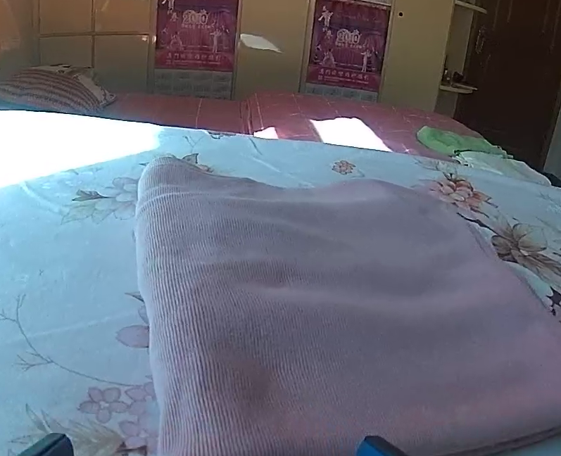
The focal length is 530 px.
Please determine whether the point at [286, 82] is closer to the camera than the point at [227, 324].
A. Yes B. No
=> B
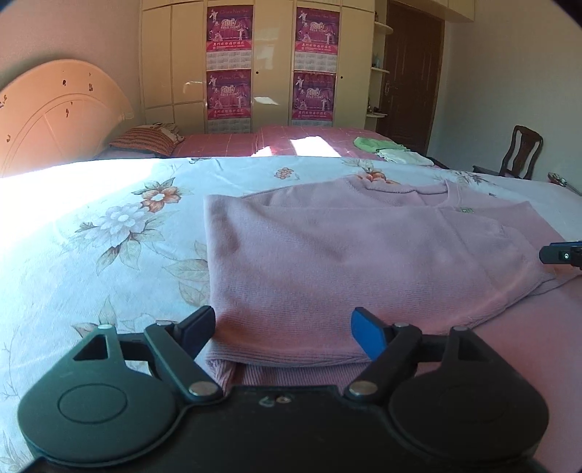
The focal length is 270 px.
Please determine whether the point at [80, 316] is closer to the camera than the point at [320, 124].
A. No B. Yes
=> B
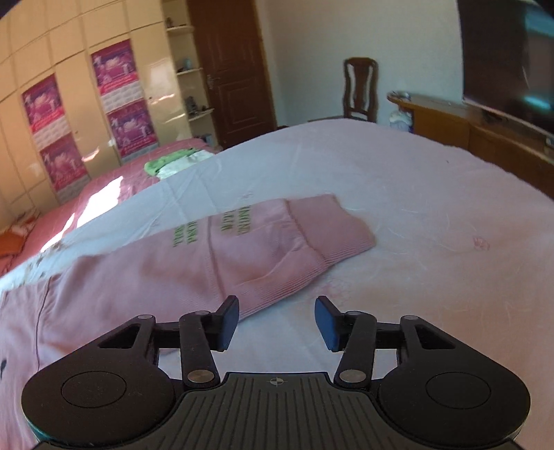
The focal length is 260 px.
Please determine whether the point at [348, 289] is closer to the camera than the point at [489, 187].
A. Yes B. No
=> A
